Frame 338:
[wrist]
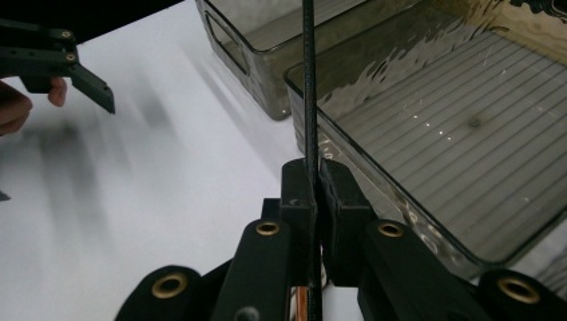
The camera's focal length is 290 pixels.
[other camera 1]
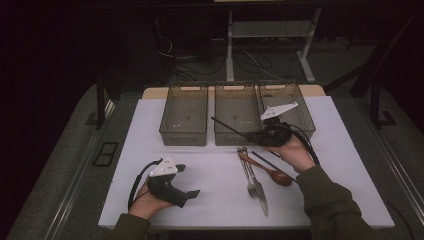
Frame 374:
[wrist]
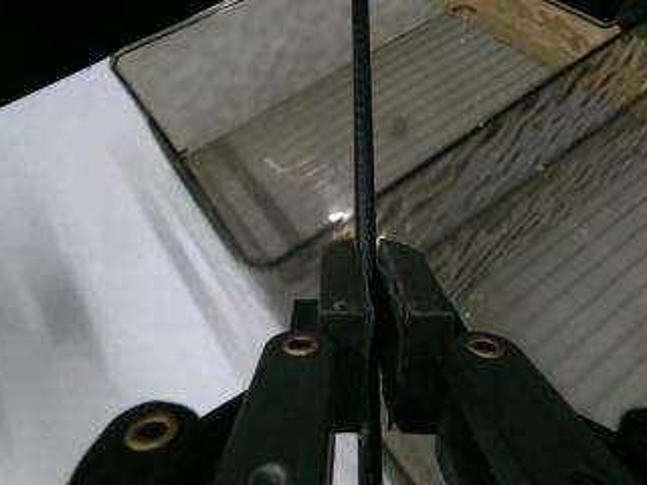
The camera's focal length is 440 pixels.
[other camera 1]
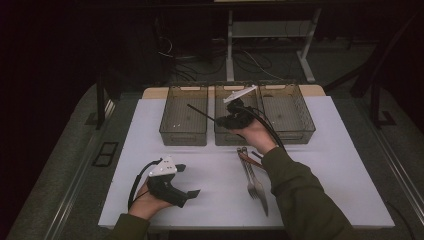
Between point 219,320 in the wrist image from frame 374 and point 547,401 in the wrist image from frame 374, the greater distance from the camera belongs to point 219,320 in the wrist image from frame 374.
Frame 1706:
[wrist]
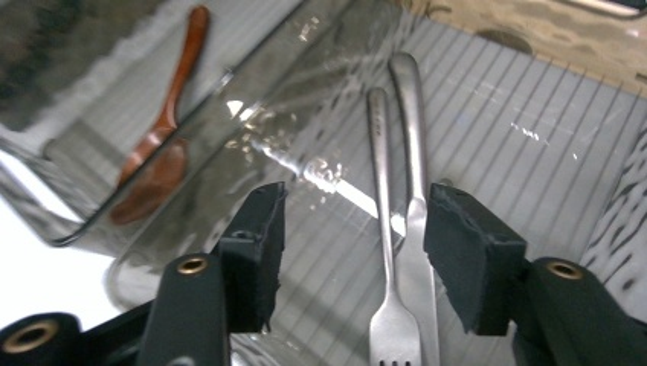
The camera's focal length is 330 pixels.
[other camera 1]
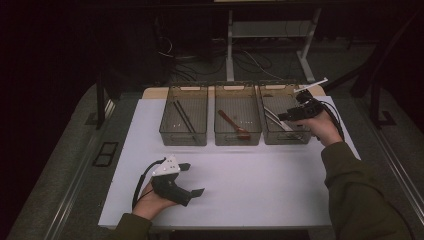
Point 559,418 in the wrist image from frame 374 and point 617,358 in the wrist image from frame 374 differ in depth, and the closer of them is point 559,418 in the wrist image from frame 374.
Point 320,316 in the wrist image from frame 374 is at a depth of 74 mm.
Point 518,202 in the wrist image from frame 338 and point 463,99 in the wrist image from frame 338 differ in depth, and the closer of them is point 518,202 in the wrist image from frame 338.
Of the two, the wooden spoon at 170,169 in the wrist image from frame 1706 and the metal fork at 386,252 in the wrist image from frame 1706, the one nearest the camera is the wooden spoon.
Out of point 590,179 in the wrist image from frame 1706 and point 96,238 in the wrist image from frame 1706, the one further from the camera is point 590,179 in the wrist image from frame 1706.
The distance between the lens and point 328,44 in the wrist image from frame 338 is 227 mm.
